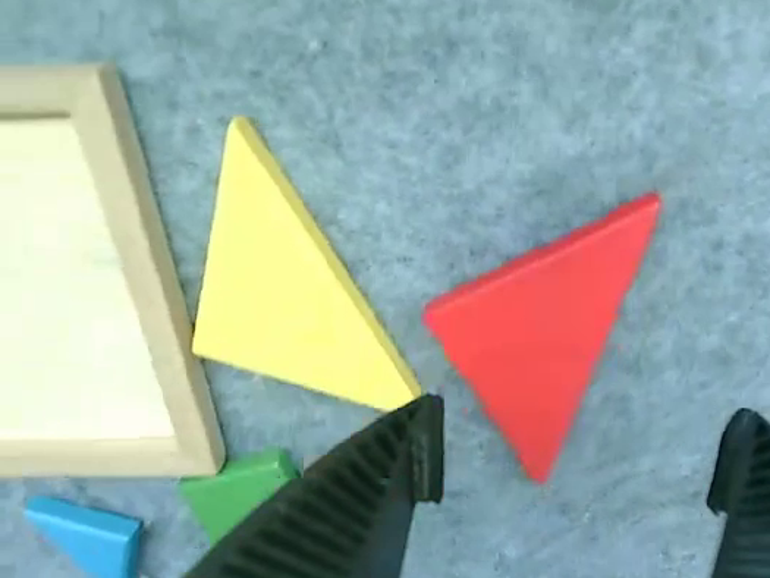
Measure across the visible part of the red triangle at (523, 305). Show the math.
Physical size ~ 3.9 cm
Opposite edges: (469, 282), (605, 341)
Apparent size = sqrt((605 - 469)**2 + (341 - 282)**2) = 148 px
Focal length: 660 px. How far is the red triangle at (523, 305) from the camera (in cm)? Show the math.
Depth = focal length * physical size / apparent size = 660 * 3.9 / 148 = 17.4 cm
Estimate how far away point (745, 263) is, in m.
0.173
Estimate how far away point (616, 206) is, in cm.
16.7
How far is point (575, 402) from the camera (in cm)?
18.4
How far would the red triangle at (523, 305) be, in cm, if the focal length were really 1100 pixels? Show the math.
Depth = focal length * physical size / apparent size = 1100 * 3.9 / 148 = 29.0 cm
